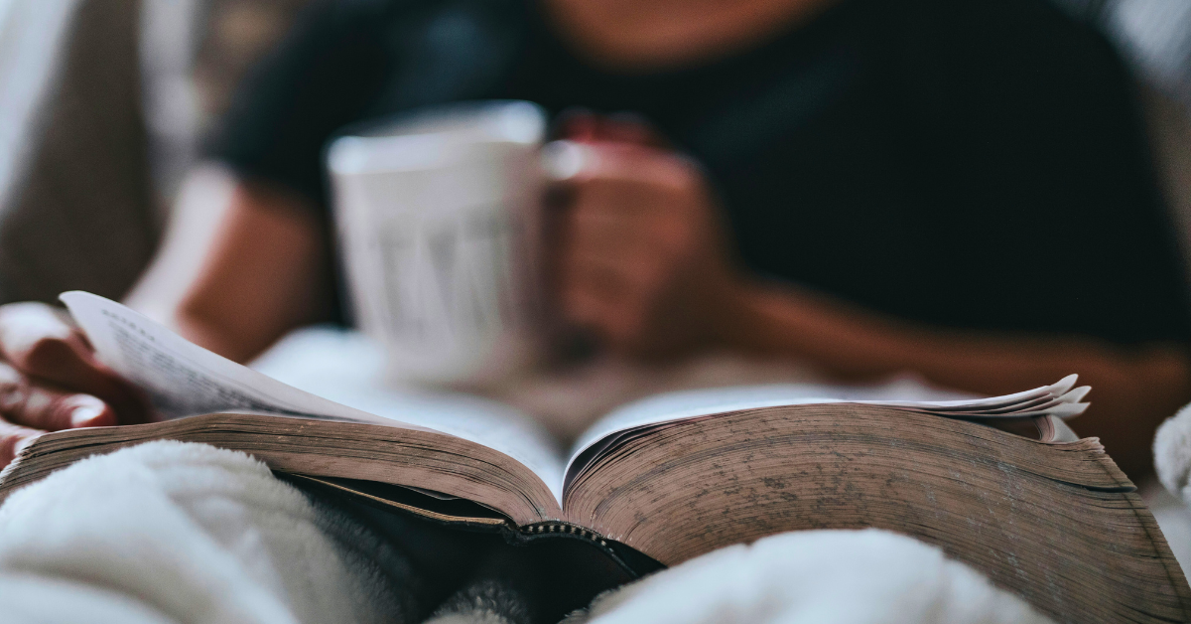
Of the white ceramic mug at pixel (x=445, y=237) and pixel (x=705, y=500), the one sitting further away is the white ceramic mug at pixel (x=445, y=237).
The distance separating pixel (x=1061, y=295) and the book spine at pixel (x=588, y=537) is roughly 0.32 m.
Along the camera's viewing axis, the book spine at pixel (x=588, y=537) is 0.17 m out.
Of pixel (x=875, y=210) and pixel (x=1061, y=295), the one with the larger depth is pixel (x=875, y=210).
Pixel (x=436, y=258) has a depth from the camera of 0.31 m.
